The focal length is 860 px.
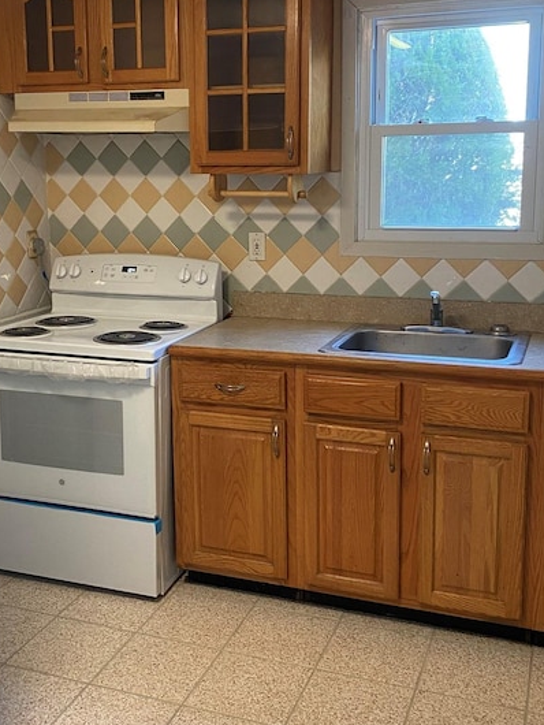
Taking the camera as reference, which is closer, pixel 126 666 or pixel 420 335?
pixel 126 666

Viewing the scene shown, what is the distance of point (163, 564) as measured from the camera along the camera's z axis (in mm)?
3018

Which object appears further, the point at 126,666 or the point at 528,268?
the point at 528,268

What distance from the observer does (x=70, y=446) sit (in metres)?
3.01

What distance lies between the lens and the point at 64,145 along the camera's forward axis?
359cm

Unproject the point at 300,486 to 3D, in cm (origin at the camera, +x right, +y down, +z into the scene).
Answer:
(9, 41, 288)

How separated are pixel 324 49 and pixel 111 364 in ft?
4.47

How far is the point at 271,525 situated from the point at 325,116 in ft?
4.83

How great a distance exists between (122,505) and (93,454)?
201mm

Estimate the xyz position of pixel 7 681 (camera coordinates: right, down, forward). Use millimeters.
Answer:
(-778, 937, 2533)

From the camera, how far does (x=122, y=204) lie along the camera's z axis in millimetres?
3563

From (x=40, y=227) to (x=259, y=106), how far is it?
1.19 metres

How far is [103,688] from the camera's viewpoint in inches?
98.9

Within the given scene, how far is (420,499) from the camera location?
2.75m

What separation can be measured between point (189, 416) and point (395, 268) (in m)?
0.96

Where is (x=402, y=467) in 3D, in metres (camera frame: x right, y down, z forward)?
(0.41, 0.33, 2.75)

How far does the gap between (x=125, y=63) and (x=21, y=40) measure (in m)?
0.45

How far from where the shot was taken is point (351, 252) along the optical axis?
10.8ft

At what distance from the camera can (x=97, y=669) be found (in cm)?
260

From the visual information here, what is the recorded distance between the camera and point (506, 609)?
2.71 m
